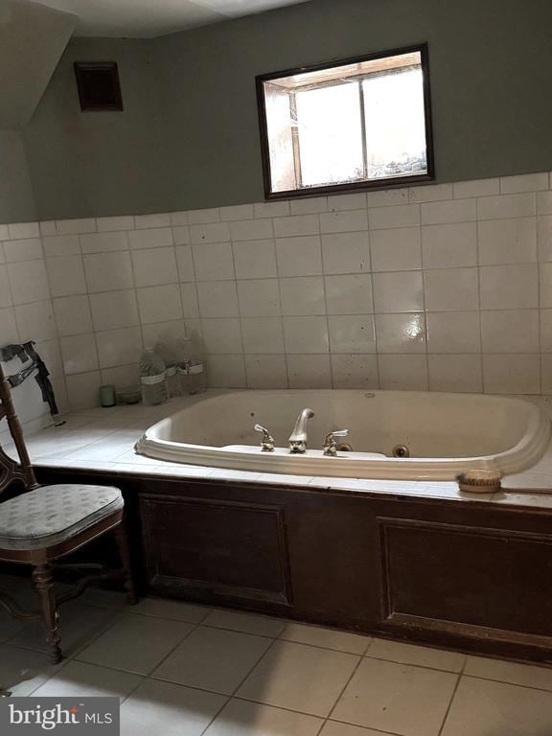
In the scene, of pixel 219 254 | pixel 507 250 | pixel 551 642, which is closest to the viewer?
pixel 551 642

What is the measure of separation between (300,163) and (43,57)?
1124mm

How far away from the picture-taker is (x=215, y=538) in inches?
94.0

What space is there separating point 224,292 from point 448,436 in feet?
4.04

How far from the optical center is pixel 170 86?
3.20 metres

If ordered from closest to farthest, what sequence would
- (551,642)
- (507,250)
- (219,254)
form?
(551,642)
(507,250)
(219,254)

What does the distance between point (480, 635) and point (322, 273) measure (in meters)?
1.63

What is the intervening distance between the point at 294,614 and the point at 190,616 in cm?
38

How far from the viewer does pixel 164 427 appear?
2.81m

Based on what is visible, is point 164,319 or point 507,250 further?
point 164,319

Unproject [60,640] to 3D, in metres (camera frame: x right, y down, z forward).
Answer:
(-0.71, 0.90, 2.30)

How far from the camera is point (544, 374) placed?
109 inches

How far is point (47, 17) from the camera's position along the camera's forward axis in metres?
2.65

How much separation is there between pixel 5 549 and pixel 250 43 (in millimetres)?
2243

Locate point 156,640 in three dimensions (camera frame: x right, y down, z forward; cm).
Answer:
(-39, 90, 229)

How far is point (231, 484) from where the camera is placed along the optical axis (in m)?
2.30

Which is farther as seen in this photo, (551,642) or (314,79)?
(314,79)

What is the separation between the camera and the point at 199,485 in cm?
236

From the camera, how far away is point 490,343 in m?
2.82

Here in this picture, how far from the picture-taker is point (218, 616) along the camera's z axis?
7.88 feet

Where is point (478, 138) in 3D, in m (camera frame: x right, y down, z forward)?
(0.78, -0.88, 2.67)

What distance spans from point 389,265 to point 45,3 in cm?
165
